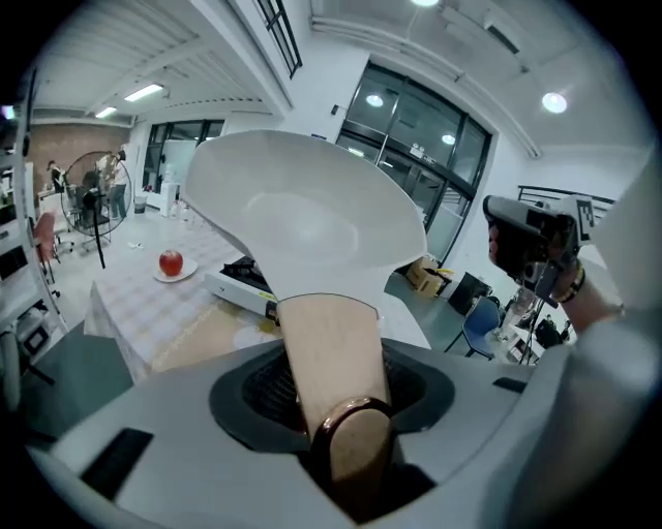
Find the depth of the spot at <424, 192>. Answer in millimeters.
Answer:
3294 mm
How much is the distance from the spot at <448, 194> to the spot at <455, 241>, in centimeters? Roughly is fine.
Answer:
125 cm
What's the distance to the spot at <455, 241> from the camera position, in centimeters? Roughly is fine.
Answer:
358 cm
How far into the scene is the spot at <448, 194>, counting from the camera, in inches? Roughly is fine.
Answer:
129 in
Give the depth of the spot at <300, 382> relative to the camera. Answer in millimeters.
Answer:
70 mm
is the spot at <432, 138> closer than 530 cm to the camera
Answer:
yes
